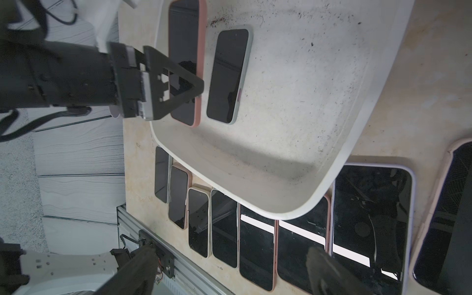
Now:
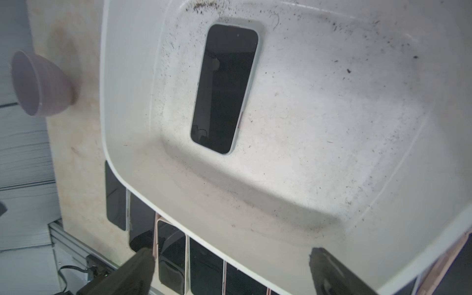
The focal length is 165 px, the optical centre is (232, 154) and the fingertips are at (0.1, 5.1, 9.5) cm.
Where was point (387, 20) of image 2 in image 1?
[334, 2]
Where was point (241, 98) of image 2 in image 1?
[238, 78]
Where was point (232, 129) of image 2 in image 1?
[233, 102]
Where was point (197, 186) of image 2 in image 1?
[211, 152]
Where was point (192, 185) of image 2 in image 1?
[208, 151]
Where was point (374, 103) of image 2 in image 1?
[333, 64]
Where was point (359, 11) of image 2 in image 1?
[314, 1]
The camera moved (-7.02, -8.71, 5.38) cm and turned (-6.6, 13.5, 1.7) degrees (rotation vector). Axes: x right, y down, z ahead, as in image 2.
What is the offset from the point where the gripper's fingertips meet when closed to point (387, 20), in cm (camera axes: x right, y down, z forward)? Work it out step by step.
In image 1: (334, 2)
Lens distortion: small
Corrected for the turn = (334, 2) rotated by (6.6, -13.5, -1.7) degrees = (290, -19)
Disparity in x = 290 − 387 = -97 px
Pixels from centre = 290 − 232 = 58 px
Depth = (focal length × move right − pixels from centre × move ahead) / disparity = (165 × (-7.02) − 58 × 5.38) / (-97) = (-1158.3 − 312.04) / (-97) = -1470.34 / (-97) = 15.2 cm
Right of the camera ≈ 14.2 cm
Down from the camera ≈ -11.5 cm
Offset = (right, down, depth) − fingertips = (14.2, -11.5, 15.2) − (0.1, 5.1, 9.5) = (14.1, -16.6, 5.7) cm
If I closed now, would that point be between the fingertips? no
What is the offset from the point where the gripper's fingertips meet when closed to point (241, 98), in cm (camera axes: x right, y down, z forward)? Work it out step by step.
In image 1: (238, 78)
Lens distortion: small
Corrected for the turn = (238, 78) rotated by (6.6, -13.5, -1.7) degrees = (195, 52)
Disparity in x = 195 − 241 = -46 px
Pixels from centre = 195 − 232 = -37 px
Depth = (focal length × move right − pixels from centre × move ahead) / disparity = (165 × (-7.02) − (-37) × 5.38) / (-46) = (-1158.3 − (-199.06)) / (-46) = -959.24 / (-46) = 20.9 cm
Right of the camera ≈ 1.1 cm
Down from the camera ≈ -6.6 cm
Offset = (right, down, depth) − fingertips = (1.1, -6.6, 20.9) − (0.1, 5.1, 9.5) = (1.0, -11.7, 11.4) cm
If I closed now, would that point be between the fingertips? no
